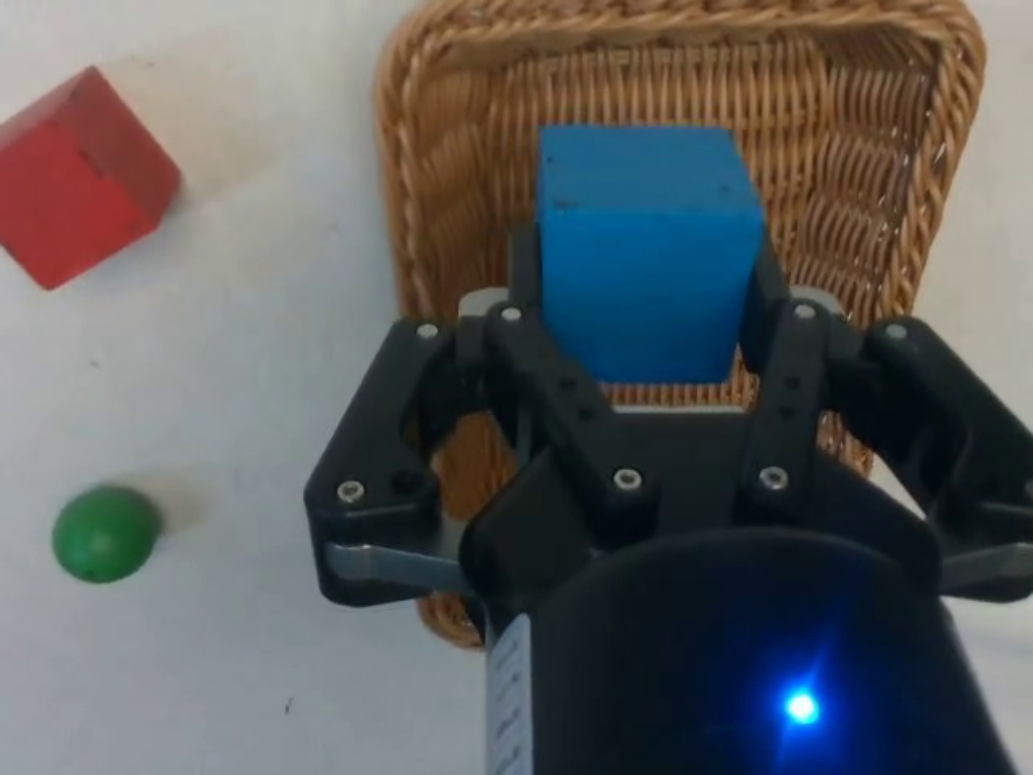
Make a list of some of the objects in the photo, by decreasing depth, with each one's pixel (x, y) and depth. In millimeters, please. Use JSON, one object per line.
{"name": "green ball", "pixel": [105, 533], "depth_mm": 439}
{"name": "brown wicker basket", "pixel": [851, 120], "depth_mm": 359}
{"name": "red cube", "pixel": [83, 180], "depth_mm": 328}

